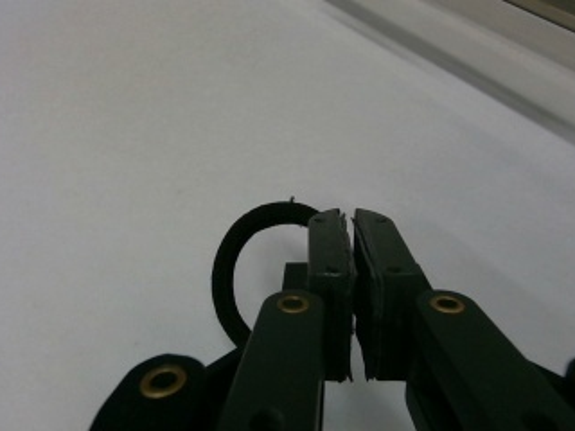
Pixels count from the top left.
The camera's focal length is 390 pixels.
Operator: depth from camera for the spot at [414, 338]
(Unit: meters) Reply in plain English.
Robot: Measured from the camera, the spot at [414, 338] is 0.071 meters away.
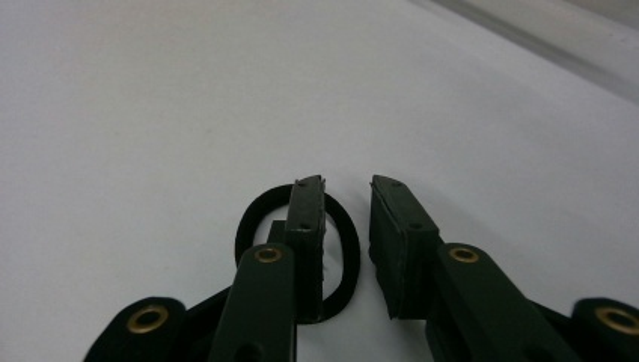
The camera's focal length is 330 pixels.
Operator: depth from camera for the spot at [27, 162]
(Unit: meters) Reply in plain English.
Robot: Measured from the camera, the spot at [27, 162] is 0.157 meters away.
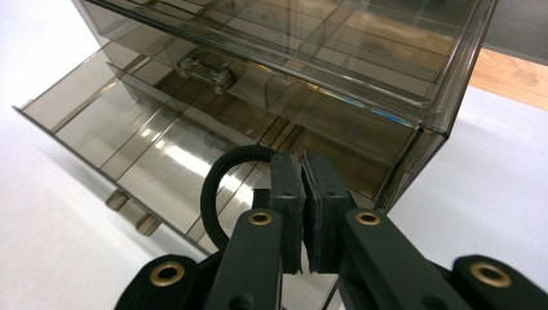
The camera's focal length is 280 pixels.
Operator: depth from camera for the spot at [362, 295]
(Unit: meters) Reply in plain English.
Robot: Measured from the camera, the spot at [362, 295] is 0.064 meters away.
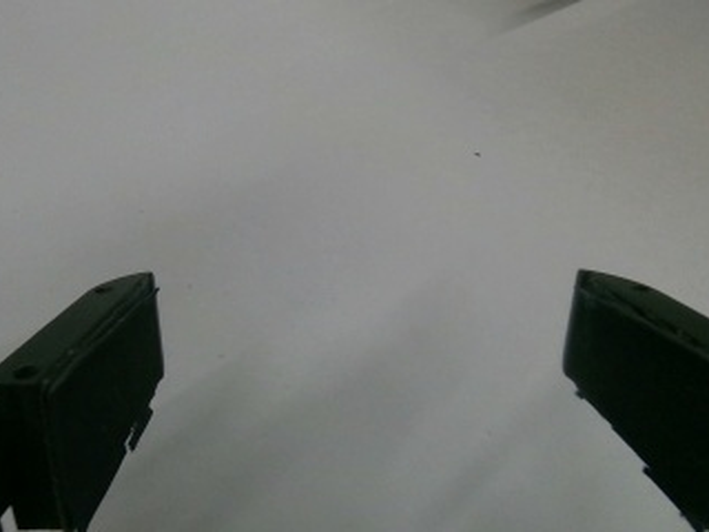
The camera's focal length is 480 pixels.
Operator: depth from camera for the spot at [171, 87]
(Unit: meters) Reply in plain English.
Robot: Measured from the camera, the spot at [171, 87] is 0.189 meters away.
